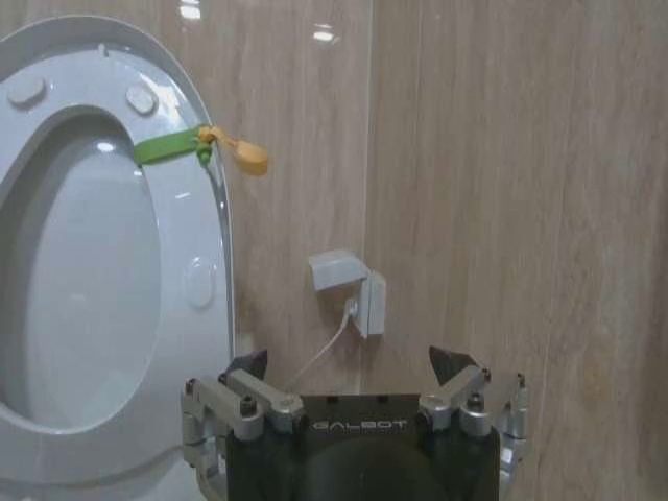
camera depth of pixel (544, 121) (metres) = 0.338
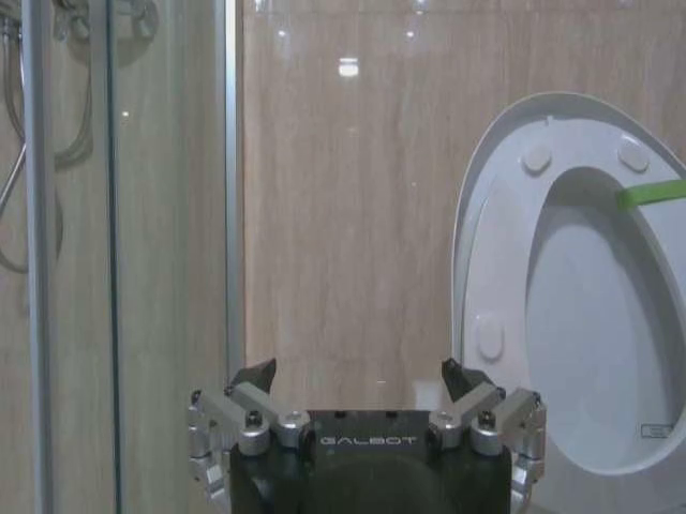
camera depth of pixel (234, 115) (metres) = 0.723
